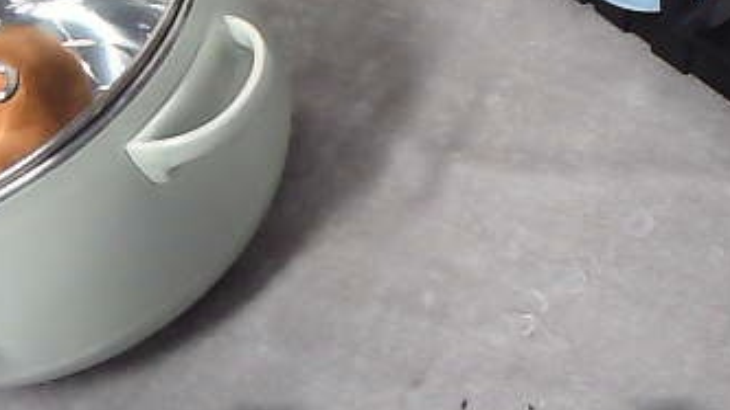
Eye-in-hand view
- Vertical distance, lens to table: 15.5 inches
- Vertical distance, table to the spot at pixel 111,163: 4.6 inches
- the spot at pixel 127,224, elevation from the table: 3.6 inches
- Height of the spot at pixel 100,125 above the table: 5.2 inches
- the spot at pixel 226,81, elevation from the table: 4.0 inches
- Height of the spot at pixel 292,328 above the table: 0.0 inches
